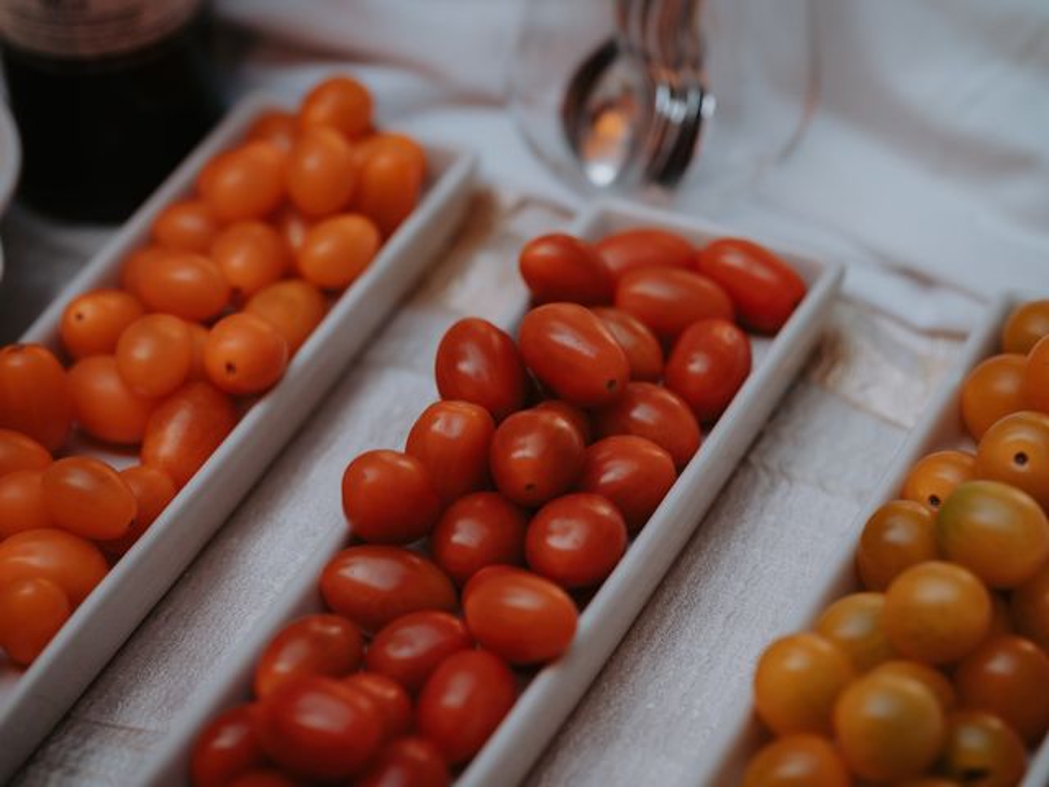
Question: Depth to the elongated red tomato located at (384, 586), please.
Answer: 504 millimeters.

Question: How wide must the gripper open to fit around the elongated red tomato located at (384, 586)?
Answer: 18 millimeters.

Question: Compute the real length of the elongated red tomato located at (384, 586).
Answer: 30 millimeters.

